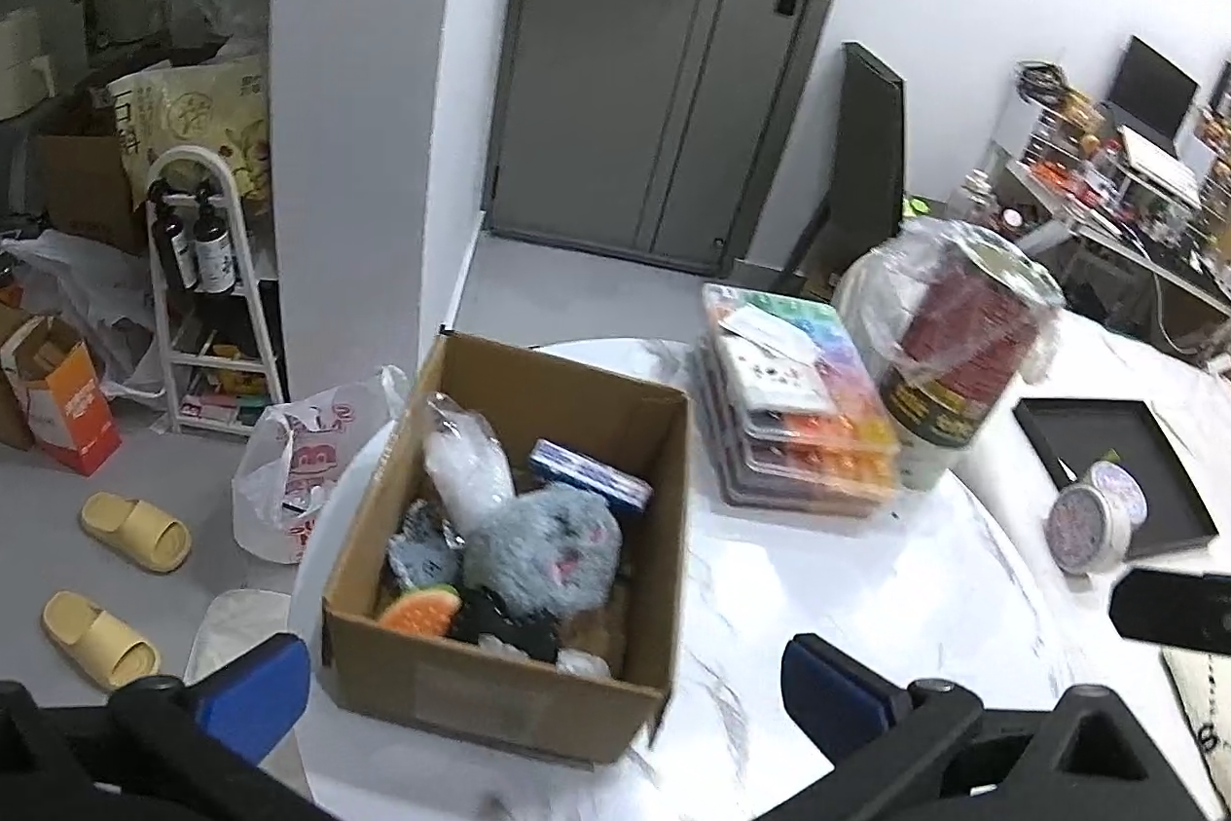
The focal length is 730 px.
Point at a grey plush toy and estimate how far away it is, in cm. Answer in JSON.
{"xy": [547, 548], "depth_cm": 37.2}
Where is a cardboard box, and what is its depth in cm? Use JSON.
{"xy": [633, 426], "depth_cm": 45.0}
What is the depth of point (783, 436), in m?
0.488
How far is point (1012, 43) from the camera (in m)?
1.415
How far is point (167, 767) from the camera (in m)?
0.071
